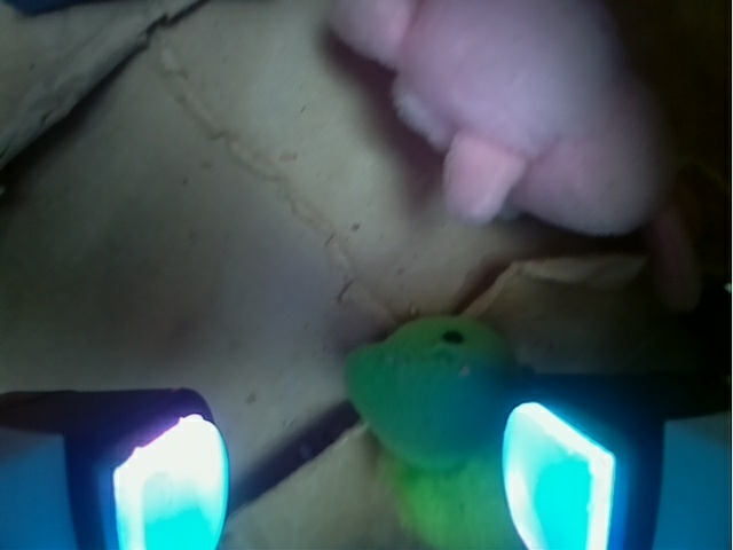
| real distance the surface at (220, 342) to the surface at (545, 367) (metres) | 0.09 |
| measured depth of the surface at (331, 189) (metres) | 0.10 |
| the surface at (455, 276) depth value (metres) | 0.11 |
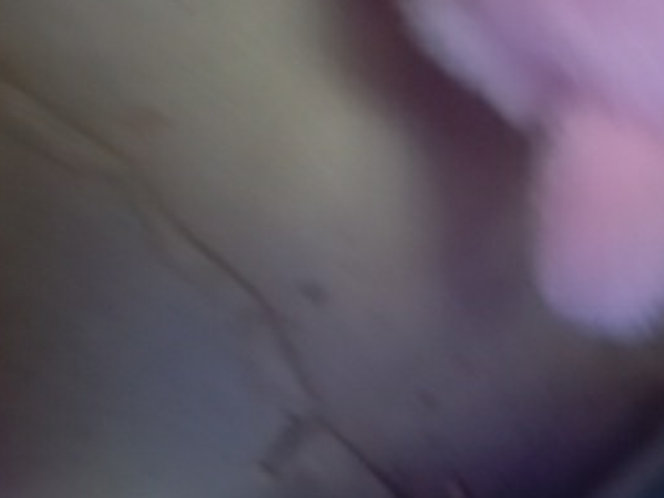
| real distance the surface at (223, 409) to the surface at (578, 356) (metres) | 0.04 |
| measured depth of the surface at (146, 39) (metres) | 0.09 |
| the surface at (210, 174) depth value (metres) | 0.09 |
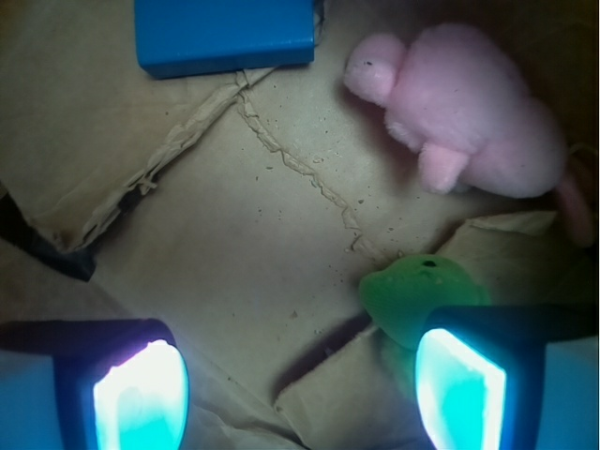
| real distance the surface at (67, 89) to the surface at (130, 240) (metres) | 0.07 |
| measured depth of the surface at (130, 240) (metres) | 0.13 |
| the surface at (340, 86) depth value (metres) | 0.13 |
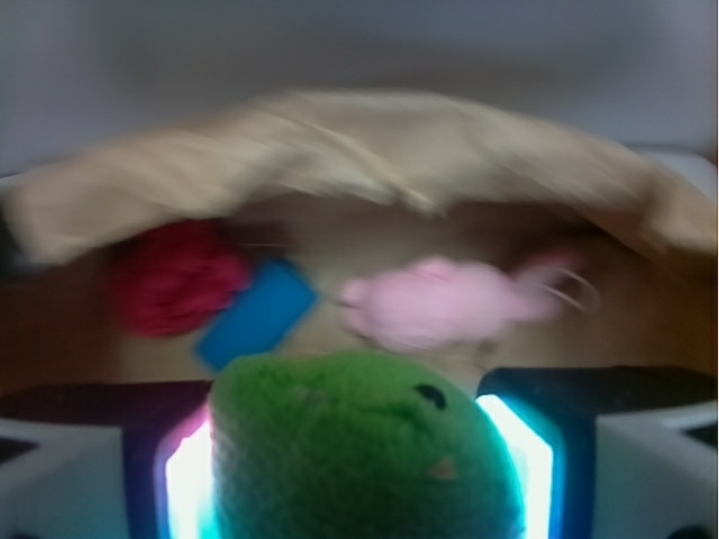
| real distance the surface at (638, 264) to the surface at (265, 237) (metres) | 0.20 |
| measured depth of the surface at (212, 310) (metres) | 0.19 |
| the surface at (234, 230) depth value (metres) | 0.21 |
